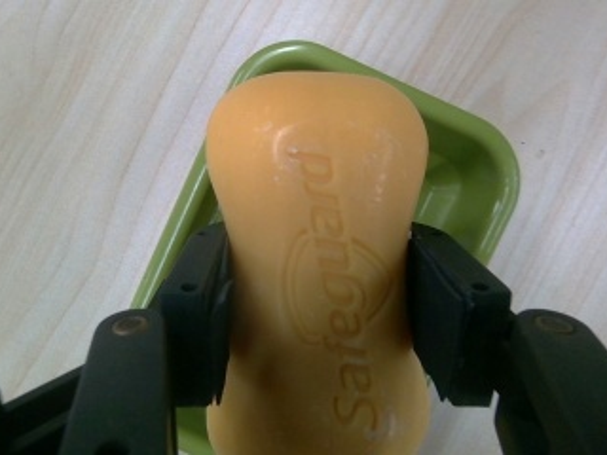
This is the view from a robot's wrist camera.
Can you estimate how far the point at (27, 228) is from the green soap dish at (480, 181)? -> It's about 160 millimeters.
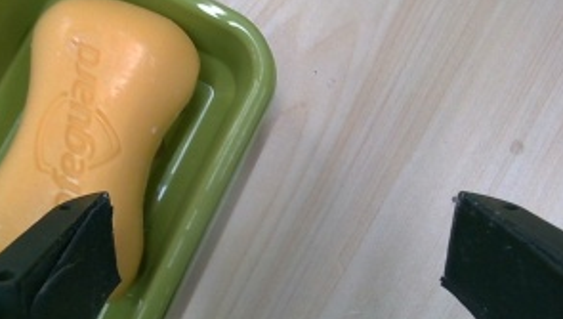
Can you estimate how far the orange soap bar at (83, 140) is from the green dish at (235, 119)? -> It's about 45 millimeters.
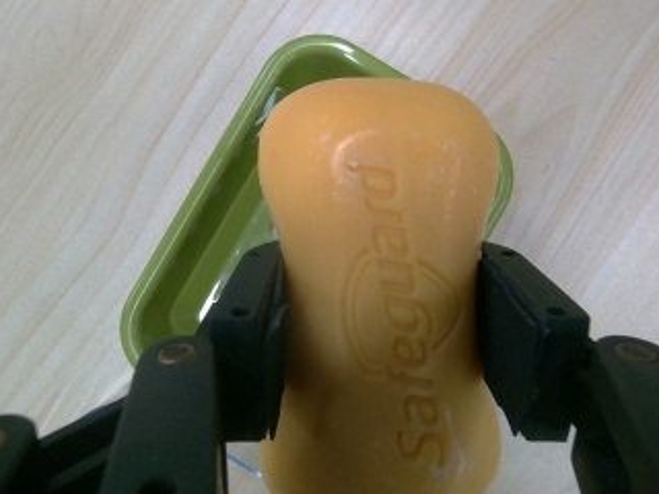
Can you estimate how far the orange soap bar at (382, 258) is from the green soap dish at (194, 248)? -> It's about 93 millimeters.
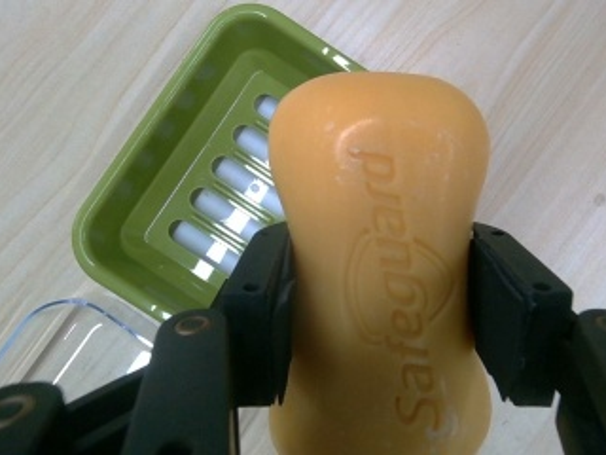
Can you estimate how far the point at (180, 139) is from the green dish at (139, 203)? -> It's about 33 millimeters.
